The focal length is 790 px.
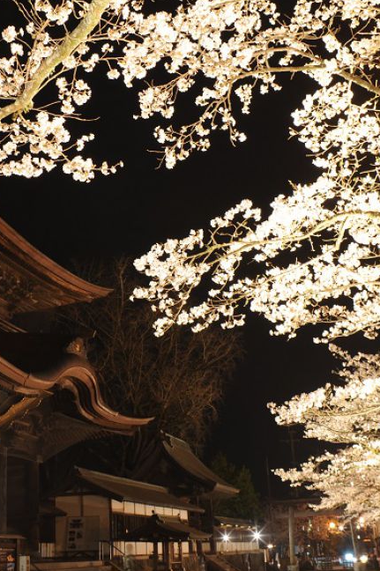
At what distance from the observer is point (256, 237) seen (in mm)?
8718

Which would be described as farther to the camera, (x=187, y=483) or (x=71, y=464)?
(x=187, y=483)

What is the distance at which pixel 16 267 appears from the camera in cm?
1872

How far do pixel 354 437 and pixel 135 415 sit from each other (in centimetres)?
1526

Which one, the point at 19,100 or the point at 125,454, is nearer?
the point at 19,100

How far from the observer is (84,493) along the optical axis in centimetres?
2650

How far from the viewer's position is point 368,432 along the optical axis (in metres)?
24.4

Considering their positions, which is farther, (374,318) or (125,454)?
(125,454)

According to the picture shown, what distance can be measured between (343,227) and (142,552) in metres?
24.6

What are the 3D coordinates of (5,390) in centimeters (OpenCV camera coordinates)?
(-380, 216, 1621)

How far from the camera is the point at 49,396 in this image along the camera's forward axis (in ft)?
61.0

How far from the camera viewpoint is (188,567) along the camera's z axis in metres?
31.1

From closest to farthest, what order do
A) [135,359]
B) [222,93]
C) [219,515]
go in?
[222,93]
[135,359]
[219,515]

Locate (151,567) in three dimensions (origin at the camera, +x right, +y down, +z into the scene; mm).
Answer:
(-1408, 9979, 28710)

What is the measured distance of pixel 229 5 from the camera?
7555mm

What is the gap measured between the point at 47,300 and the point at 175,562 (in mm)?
13610

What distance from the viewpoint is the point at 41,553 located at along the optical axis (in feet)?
71.5

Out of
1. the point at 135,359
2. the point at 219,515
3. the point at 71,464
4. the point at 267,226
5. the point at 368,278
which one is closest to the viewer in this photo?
the point at 267,226

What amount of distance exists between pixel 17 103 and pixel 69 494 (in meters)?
22.1

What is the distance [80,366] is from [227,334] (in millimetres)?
16985

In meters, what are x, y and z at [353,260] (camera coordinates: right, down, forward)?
(2.33, -0.37, 11.48)

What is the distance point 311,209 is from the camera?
994cm

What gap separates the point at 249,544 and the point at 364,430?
25.9 m
